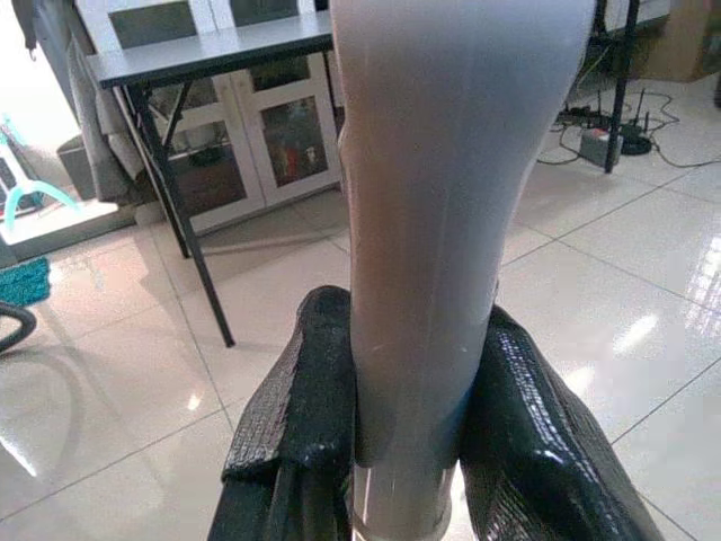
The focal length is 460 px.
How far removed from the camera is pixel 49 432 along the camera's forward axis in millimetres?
939

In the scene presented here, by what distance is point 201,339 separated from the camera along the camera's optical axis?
111.3 centimetres

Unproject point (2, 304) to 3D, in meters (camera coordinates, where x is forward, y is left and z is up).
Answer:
(1.051, 0.832, -0.078)

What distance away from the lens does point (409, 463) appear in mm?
74

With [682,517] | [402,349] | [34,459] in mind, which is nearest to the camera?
[402,349]

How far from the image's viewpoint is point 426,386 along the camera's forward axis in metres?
0.064

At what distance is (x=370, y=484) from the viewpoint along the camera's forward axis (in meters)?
0.080

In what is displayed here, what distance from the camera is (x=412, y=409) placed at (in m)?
0.067

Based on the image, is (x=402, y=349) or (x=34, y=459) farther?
(x=34, y=459)

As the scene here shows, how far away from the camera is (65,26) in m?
1.362

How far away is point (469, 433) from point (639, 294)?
1.116 meters

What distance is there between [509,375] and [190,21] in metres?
1.468

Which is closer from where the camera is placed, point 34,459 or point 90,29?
point 34,459

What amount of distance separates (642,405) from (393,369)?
91.5 cm

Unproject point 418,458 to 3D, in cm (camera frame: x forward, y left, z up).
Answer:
(7.4, -0.9, -3.0)

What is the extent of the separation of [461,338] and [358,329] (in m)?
0.014

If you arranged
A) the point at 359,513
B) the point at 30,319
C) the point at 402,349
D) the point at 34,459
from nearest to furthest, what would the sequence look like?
the point at 402,349
the point at 359,513
the point at 34,459
the point at 30,319

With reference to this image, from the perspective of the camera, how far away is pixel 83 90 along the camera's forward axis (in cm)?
142.1

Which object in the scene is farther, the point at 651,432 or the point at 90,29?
the point at 90,29

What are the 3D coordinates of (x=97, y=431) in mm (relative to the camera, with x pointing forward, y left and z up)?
(921, 539, -323)

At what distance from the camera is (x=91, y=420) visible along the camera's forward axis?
3.100 feet

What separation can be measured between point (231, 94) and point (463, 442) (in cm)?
147.8

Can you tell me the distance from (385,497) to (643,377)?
3.075ft
